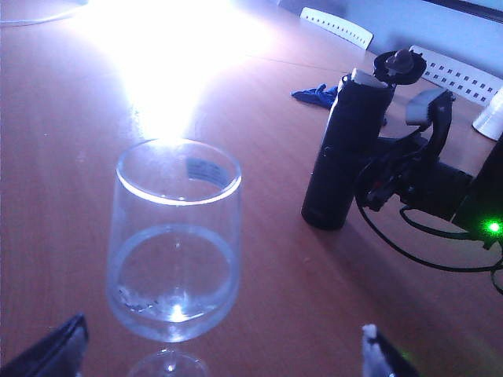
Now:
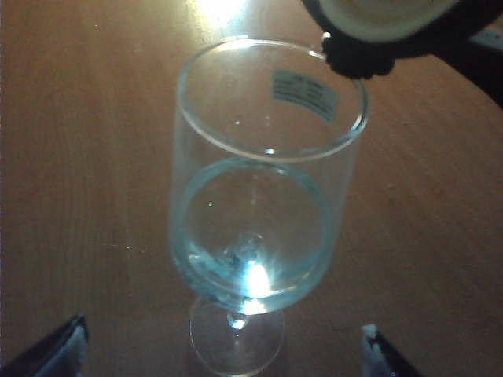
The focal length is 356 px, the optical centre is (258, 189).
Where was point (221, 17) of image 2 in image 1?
[160, 128]
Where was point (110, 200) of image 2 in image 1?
[48, 285]
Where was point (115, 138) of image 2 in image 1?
[57, 229]
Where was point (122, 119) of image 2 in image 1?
[64, 213]
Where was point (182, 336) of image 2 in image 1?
out of view
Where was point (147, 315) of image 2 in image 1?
out of view
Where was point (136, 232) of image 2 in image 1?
[72, 313]
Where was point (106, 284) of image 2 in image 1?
hidden
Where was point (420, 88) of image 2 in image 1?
hidden
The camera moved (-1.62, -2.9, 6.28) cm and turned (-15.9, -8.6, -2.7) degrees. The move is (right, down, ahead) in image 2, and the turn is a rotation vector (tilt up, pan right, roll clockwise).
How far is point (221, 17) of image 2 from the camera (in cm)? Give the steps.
Same point in image 1: (160, 128)
Lens distortion: small
Corrected for the turn = (160, 128) rotated by (15.9, 8.6, 2.7) degrees = (215, 18)
Disparity in x = 215 - 221 = -6 px, too small to triangulate
Estimated depth ≈ 56.3 cm
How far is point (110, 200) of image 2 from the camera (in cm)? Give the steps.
Same point in image 1: (48, 285)
Lens distortion: small
Corrected for the turn = (48, 285) rotated by (15.9, 8.6, 2.7) degrees = (118, 173)
Disparity in y = 173 - 200 = -27 px
Pixels from centre = 173 - 189 = -16 px
Depth = (focal length × move down - pixels from centre × move ahead) / disparity = (356 × (-2.9) - (-16) × 6.28) / (-27) = (-1032.4 - (-100.48)) / (-27) = -931.92 / (-27) = 34.5 cm
